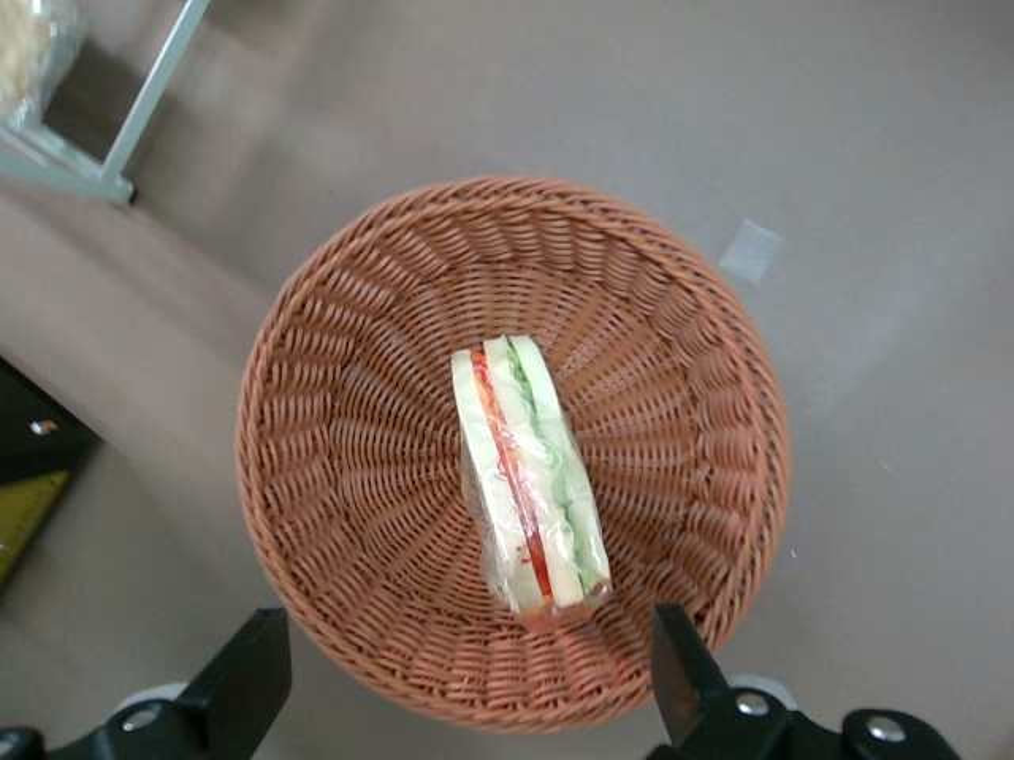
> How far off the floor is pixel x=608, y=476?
17 millimetres
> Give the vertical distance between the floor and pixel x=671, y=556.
20 millimetres
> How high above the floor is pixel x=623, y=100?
0 millimetres
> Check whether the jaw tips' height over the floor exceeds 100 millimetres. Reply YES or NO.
YES
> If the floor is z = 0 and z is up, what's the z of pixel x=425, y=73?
0 millimetres
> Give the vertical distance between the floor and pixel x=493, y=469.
96 millimetres
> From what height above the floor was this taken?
370 millimetres
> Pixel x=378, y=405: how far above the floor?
17 millimetres
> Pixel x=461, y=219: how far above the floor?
48 millimetres
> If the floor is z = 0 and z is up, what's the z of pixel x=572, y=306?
15 millimetres
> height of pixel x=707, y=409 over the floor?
21 millimetres
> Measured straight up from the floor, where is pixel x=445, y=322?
16 millimetres
